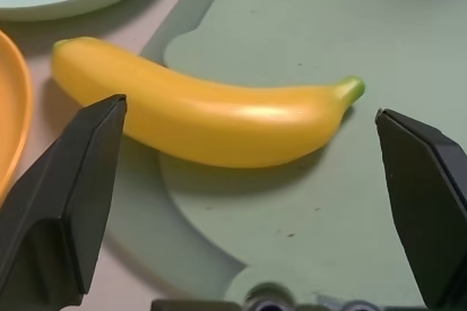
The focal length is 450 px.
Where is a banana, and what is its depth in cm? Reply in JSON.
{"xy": [196, 120], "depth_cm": 18.3}
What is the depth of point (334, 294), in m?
0.159
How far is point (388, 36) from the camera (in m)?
0.245
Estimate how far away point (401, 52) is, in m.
0.237
